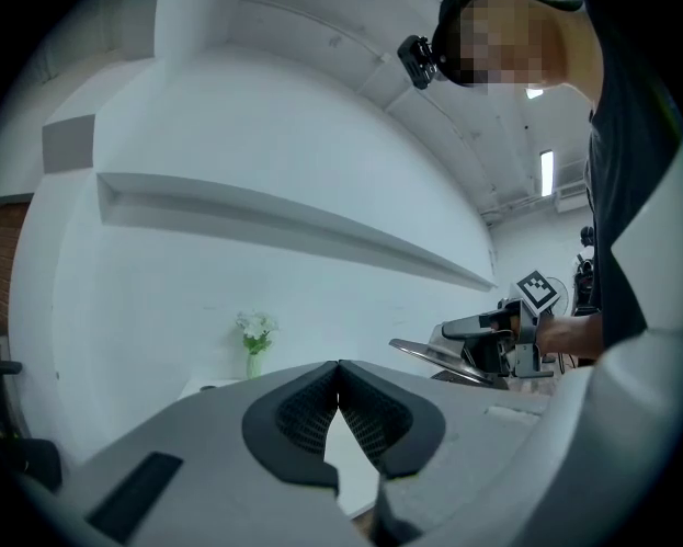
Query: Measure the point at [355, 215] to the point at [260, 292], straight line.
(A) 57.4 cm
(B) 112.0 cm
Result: (A) 57.4 cm
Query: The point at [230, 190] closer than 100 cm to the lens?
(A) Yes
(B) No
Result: (A) Yes
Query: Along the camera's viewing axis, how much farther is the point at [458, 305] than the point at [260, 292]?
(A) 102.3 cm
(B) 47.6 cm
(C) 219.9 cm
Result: (A) 102.3 cm
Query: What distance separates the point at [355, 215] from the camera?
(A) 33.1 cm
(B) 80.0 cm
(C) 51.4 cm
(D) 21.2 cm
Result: (B) 80.0 cm
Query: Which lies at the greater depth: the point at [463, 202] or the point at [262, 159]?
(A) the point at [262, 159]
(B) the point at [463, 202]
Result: (B) the point at [463, 202]
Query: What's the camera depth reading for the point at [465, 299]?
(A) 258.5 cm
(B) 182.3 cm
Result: (B) 182.3 cm
